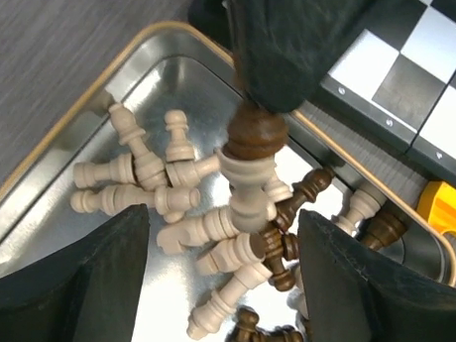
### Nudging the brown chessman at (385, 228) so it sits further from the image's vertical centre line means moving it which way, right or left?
right

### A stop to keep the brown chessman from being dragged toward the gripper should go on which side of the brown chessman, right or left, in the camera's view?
left

